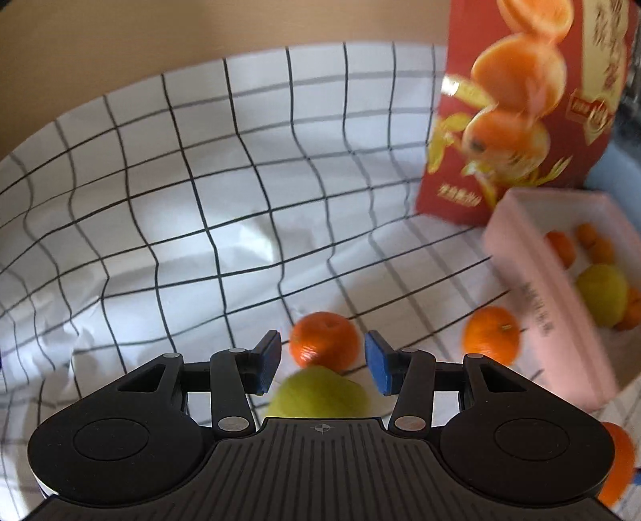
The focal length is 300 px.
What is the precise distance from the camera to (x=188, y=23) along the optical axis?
139mm

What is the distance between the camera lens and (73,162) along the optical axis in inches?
6.54

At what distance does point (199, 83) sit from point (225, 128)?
4.4 cm

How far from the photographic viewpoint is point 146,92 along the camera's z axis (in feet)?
0.53

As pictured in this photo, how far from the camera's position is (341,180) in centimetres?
23.8

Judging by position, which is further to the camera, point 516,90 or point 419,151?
point 419,151

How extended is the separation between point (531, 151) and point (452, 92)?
0.09 metres

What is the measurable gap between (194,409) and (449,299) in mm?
212

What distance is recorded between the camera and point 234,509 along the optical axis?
3.7 cm

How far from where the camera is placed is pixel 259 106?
0.679 ft

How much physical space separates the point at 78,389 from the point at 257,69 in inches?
11.02

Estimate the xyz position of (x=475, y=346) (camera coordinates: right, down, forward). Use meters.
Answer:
(0.103, 0.054, 0.176)

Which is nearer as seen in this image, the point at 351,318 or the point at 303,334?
the point at 303,334

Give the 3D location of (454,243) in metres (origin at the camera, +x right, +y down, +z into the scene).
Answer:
(0.129, -0.021, 0.269)

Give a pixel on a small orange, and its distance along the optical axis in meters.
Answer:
(325, 341), 0.174 meters

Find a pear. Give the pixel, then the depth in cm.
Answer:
[319,393], 13.4 cm

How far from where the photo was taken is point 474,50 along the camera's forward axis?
0.511 feet

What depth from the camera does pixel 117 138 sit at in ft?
0.58

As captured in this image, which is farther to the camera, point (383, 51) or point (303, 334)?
point (383, 51)
